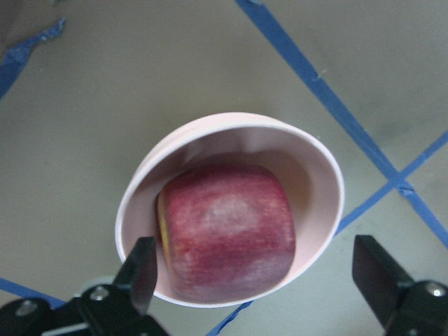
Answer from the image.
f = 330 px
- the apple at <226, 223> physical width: 2.7 in
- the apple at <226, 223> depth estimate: 6.3 in
